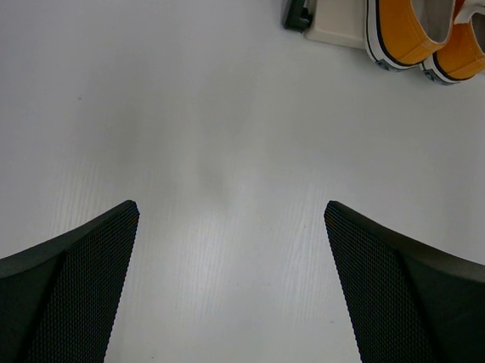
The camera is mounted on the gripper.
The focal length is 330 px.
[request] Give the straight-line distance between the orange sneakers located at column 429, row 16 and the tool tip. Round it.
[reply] 31 cm
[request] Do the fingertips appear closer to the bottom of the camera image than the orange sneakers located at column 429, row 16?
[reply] yes
